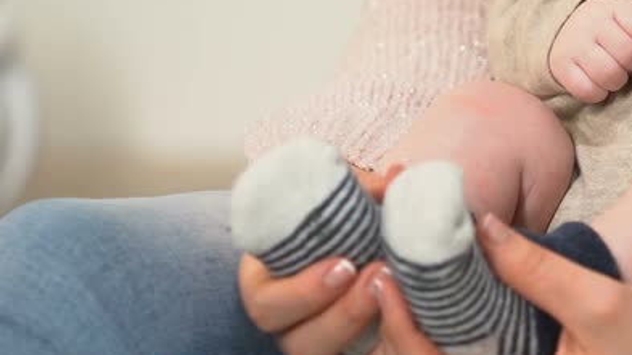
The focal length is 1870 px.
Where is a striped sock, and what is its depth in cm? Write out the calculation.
Position in the image: (304, 212)
Endpoints: (253, 164), (373, 336)
Apparent size = √((373 - 253)² + (336 - 164)²) = 210 px
True size ≈ 8.0 cm
Distance from the camera = focal length × true size / apparent size = 1870 × 8.0 / 210 = 71.2 cm
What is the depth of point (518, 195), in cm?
89.0
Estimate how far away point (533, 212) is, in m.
0.904
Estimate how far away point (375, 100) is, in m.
0.987
